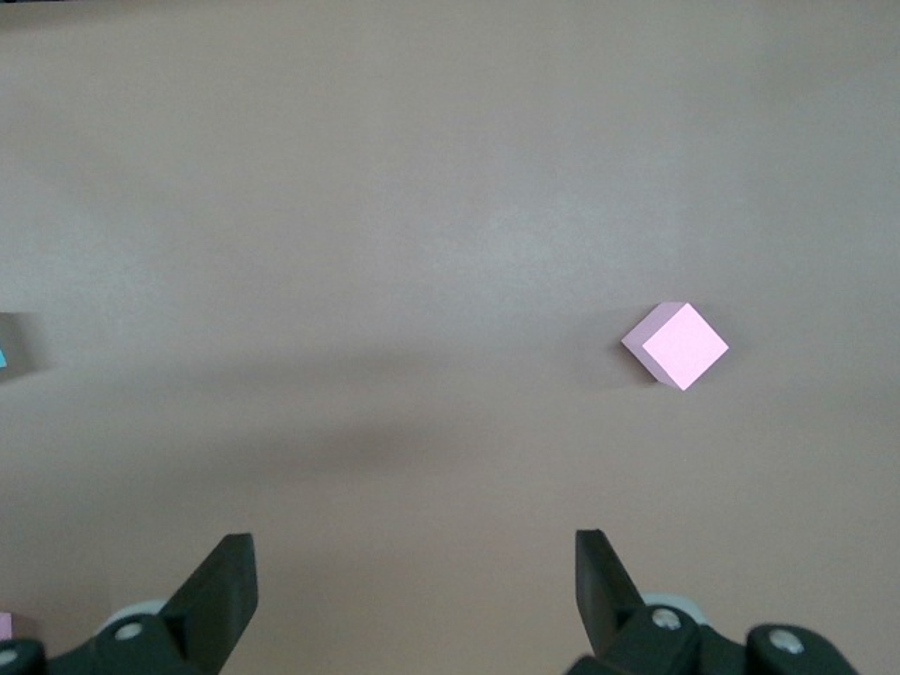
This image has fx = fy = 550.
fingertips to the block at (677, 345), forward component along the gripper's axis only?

346 mm

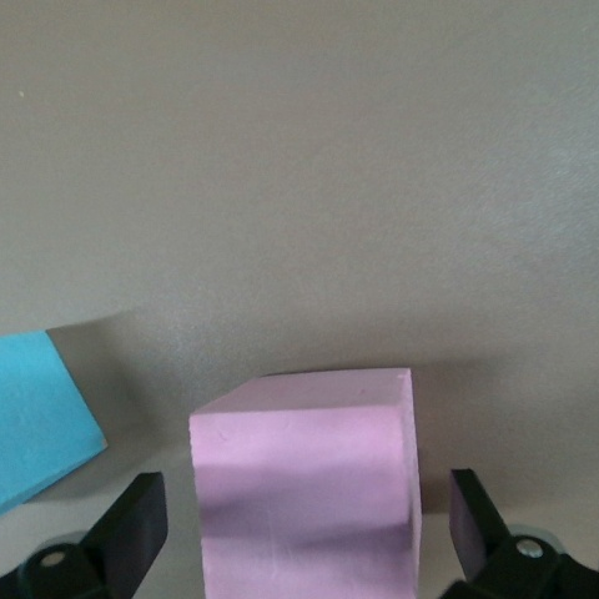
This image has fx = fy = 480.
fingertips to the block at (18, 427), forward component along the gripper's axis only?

21 mm

